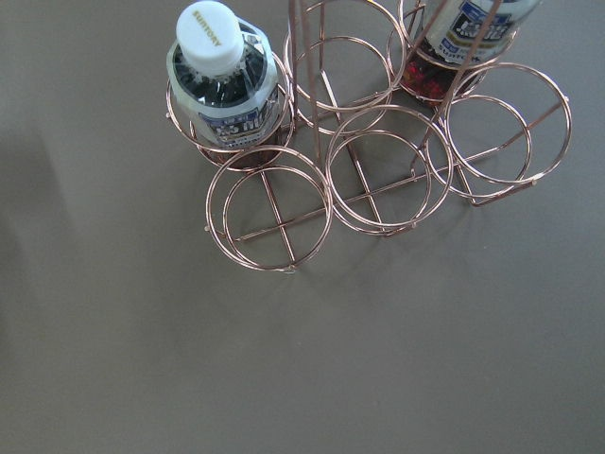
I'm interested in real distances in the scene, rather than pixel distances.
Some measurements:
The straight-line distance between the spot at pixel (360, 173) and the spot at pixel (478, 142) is 11.7 centimeters.
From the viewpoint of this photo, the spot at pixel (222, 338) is 40.6 centimeters away.
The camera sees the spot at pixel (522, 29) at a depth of 43.0 centimeters.
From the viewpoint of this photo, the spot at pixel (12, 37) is 44.5 centimeters away.
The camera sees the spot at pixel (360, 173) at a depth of 41.6 centimeters.
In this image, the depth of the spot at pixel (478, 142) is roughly 41.9 centimeters.
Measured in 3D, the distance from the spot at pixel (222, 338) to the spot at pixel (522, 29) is 41.5 centimeters.
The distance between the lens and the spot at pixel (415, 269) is 40.8 centimeters.
